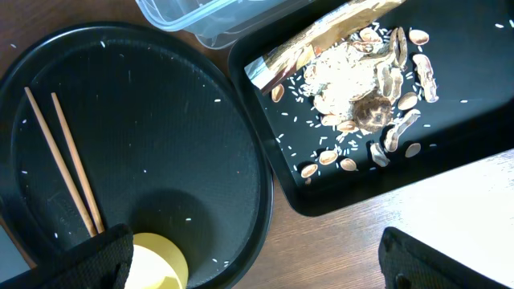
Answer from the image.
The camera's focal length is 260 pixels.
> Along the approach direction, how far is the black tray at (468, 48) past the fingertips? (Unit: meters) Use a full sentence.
Along the tool axis, the black tray at (468, 48) sits beyond the tool tip by 0.188 m.
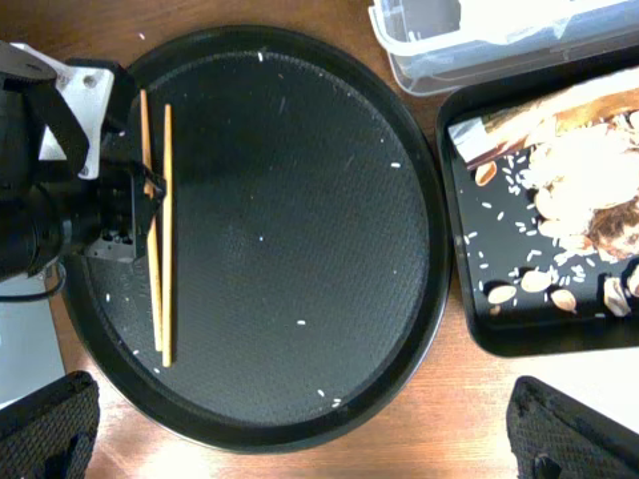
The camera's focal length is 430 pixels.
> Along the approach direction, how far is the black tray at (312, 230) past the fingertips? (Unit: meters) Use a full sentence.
Along the tool axis, the black tray at (312, 230) sits beyond the tool tip by 0.260 m.
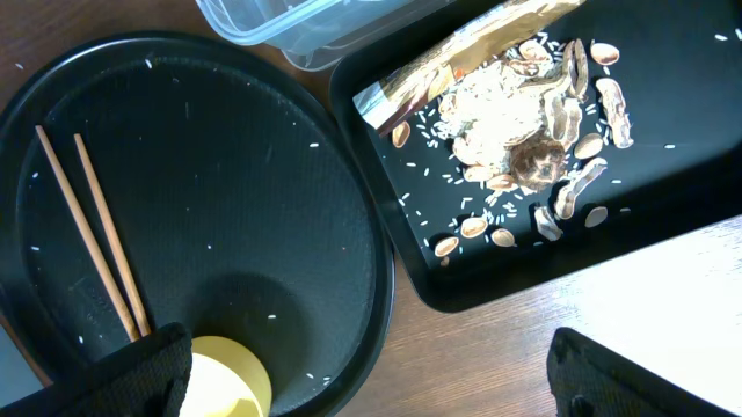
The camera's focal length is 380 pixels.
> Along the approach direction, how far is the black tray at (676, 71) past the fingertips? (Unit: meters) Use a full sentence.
Along the tool axis, the black tray at (676, 71) sits beyond the tool tip by 0.188 m.
